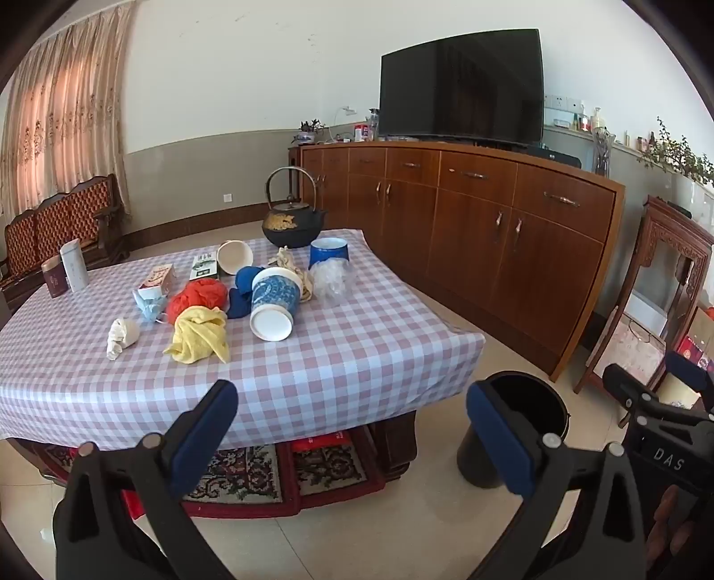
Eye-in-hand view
> is the blue paper cup at (276, 287) thinner than 3 inches across
(Y/N)
Y.
> How do the black iron kettle and the checked cloth compare, which is closer to the camera?
The checked cloth.
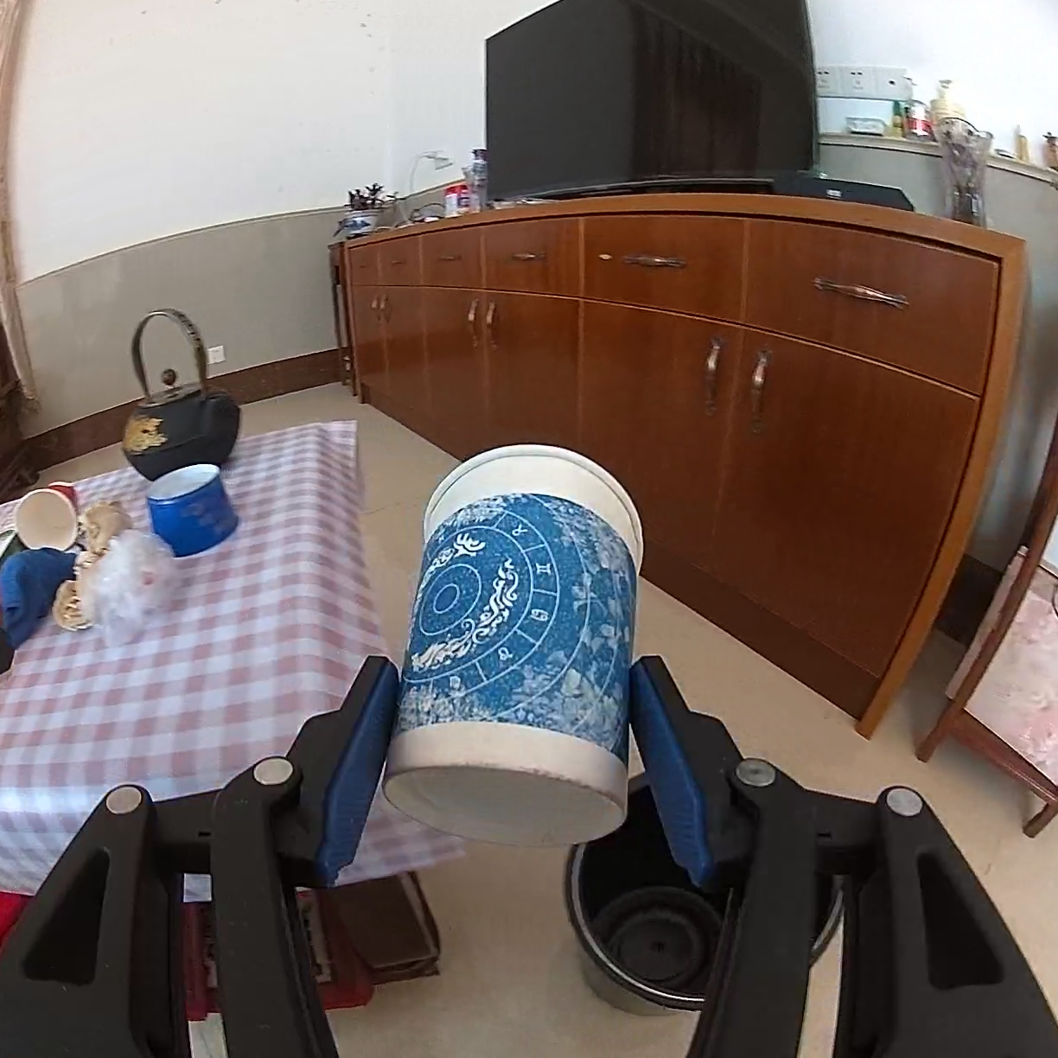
> is the paper cup at (512, 732) thinner than 4 inches across
(Y/N)
Y.
> How do the paper cup at (512, 732) and the black bucket compare, which is closer to the camera?
The paper cup.
